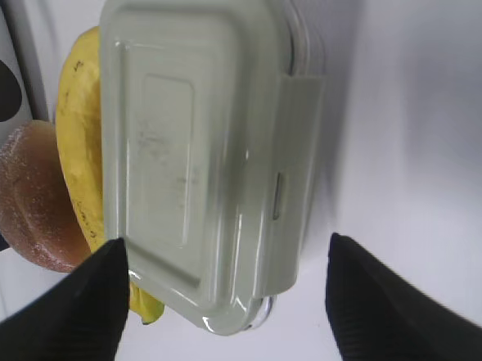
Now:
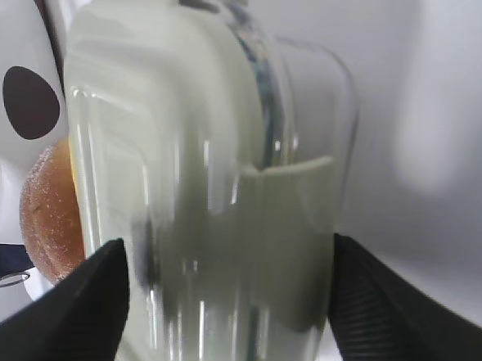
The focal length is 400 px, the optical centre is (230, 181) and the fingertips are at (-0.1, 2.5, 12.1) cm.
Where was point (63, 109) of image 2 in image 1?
[24, 96]
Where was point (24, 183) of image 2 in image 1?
out of view
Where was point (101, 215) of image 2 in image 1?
[131, 148]
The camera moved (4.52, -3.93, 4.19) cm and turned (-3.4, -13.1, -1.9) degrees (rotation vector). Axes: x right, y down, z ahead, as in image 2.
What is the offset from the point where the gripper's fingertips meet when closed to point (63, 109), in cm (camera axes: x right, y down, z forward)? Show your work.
Same point in image 1: (24, 96)
Lens distortion: small
With the camera's turn undone = (24, 96) rotated by (3.4, 13.1, 1.9) degrees = (130, 74)
Parallax in x = 130 − 63 = 67 px
Pixels from centre = 130 − 230 = -100 px
Depth = (focal length × move right − pixels from centre × move ahead) ÷ parallax = (400 × 4.52 − (-100) × 4.19) ÷ 67 = (1808 − (-419)) ÷ 67 = 2227 ÷ 67 = 33.2 cm
Right of the camera = (x − centre x) × depth ÷ focal length = (63 − 230) × 33.2 ÷ 400 = -13.9 cm
Down from the camera = (y − centre y) × depth ÷ focal length = (109 − 181) × 33.2 ÷ 400 = -6.0 cm
Offset = (right, down, depth) − fingertips = (-13.9, -6.0, 33.2) − (-0.1, 2.5, 12.1) = (-13.8, -8.5, 21.1) cm
Between the fingers? no
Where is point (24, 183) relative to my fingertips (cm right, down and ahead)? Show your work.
Same point in image 1: out of view, so can't triangulate
Depth by eye ≈ 28.6 cm
Right of the camera ≈ -14.5 cm
Down from the camera ≈ 0.2 cm
Offset = (right, down, depth) − fingertips = (-14.5, 0.2, 28.6) − (-0.1, 2.5, 12.1) = (-14.4, -2.3, 16.5) cm
Between the fingers? no
